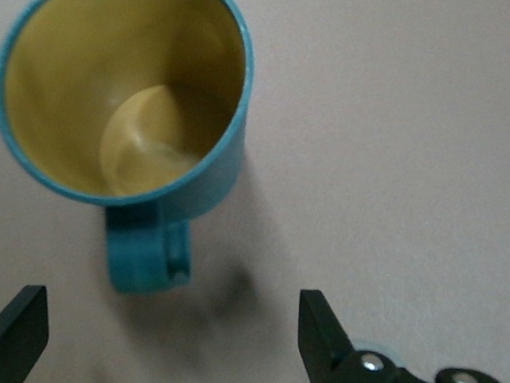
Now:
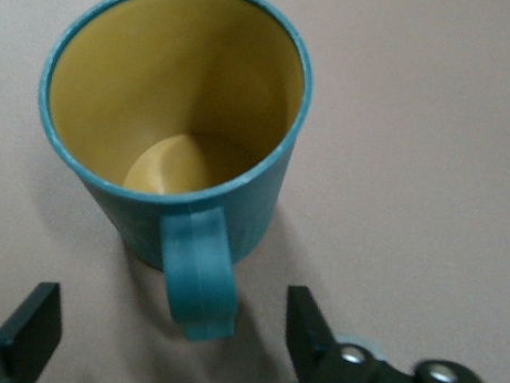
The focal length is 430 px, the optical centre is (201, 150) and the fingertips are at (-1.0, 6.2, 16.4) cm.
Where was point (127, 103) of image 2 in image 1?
[96, 68]
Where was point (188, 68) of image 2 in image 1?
[153, 31]
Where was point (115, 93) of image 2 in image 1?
[81, 62]
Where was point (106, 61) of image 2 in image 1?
[66, 36]
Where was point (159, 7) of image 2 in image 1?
out of view
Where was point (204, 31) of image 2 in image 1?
[161, 1]
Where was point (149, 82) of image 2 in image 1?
[116, 46]
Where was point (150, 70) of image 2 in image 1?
[115, 36]
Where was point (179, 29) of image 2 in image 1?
[137, 0]
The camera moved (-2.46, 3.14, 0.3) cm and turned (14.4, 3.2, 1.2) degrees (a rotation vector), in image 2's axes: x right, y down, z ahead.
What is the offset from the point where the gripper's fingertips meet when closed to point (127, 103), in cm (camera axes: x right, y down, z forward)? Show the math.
In image 1: (96, 68)
Lens distortion: small
With the camera's turn undone = (96, 68) rotated by (-14.4, -3.2, -1.2) degrees = (71, 179)
Parallax in y = 179 − 103 = 76 px
Pixels from centre = 179 − 150 = 29 px
Depth = (focal length × move down − pixels from centre × move ahead) ÷ parallax = (430 × 3.14 − 29 × 0.3) ÷ 76 = (1350.2 − 8.7) ÷ 76 = 1341.5 ÷ 76 = 17.7 cm
Right of the camera = (x − centre x) × depth ÷ focal length = (127 − 201) × 17.7 ÷ 430 = -3.0 cm
Down from the camera = (y − centre y) × depth ÷ focal length = (103 − 150) × 17.7 ÷ 430 = -1.9 cm
From the fingertips = (right, down, depth) − fingertips = (-3.0, -1.9, 17.7) − (-1.0, 6.2, 16.4) = (-2.0, -8.1, 1.3) cm
Would closing now pinch that exact spot? no
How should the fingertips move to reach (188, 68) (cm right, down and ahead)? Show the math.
In image 1: (153, 31)
Lens distortion: small
With the camera's turn undone = (153, 31) rotated by (-14.4, -3.2, -1.2) degrees = (129, 143)
Parallax in y = 143 − 68 = 75 px
Pixels from centre = 143 − 150 = -7 px
Depth = (focal length × move down − pixels from centre × move ahead) ÷ parallax = (430 × 3.14 − (-7) × 0.3) ÷ 75 = (1350.2 − (-2.1)) ÷ 75 = 1352.3 ÷ 75 = 18.0 cm
Right of the camera = (x − centre x) × depth ÷ focal length = (188 − 201) × 18.0 ÷ 430 = -0.5 cm
Down from the camera = (y − centre y) × depth ÷ focal length = (68 − 150) × 18.0 ÷ 430 = -3.4 cm
From the fingertips = (right, down, depth) − fingertips = (-0.5, -3.4, 18.0) − (-1.0, 6.2, 16.4) = (0.5, -9.6, 1.6) cm
Would closing now pinch that exact spot? no
